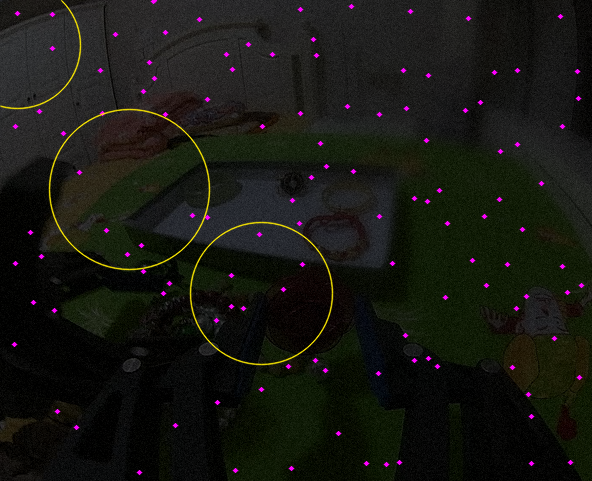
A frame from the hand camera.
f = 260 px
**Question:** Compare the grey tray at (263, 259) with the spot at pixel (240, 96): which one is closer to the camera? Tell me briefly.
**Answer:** Looks like the grey tray at (263, 259).

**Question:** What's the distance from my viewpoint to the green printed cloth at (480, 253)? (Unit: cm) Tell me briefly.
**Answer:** Roughly 21cm from the viewpoint.

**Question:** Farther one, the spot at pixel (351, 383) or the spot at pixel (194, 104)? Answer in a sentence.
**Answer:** It's the spot at pixel (194, 104).

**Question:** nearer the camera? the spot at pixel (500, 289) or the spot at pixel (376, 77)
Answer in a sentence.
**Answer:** The spot at pixel (500, 289) is closer to the camera.

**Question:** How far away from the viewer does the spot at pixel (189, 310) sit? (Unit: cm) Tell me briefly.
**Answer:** Maybe 19cm.

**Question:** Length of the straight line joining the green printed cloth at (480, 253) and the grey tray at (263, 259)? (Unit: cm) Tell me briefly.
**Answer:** About 20cm apart.

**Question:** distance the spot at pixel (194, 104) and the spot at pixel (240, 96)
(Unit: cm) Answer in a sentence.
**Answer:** That's roughly 33cm.

